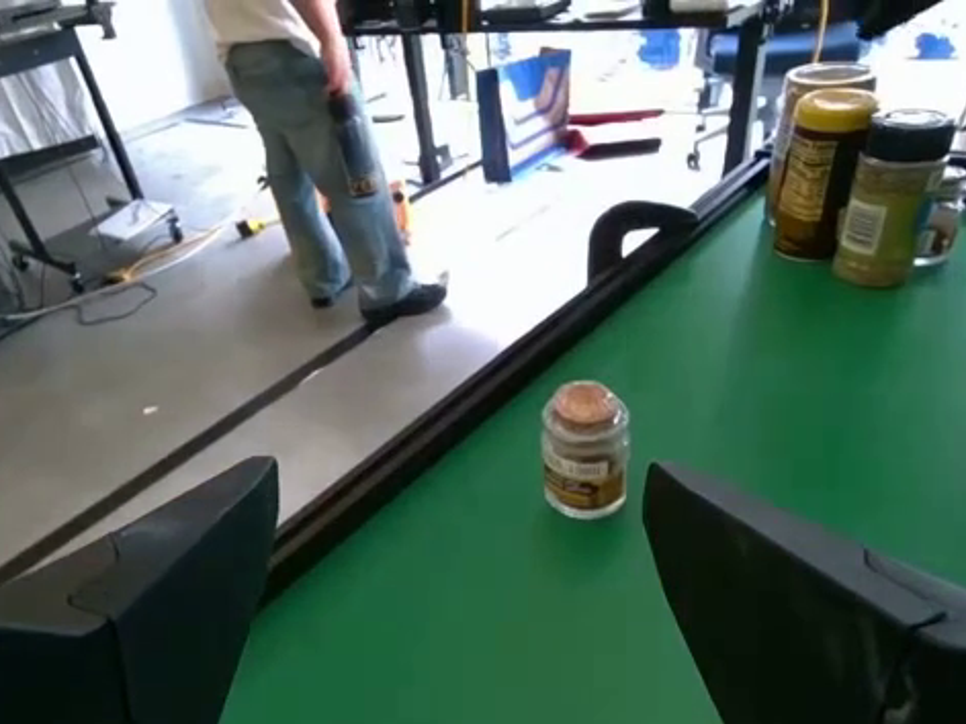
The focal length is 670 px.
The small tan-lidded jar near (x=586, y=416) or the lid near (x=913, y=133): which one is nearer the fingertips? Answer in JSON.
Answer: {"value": "small tan-lidded jar"}
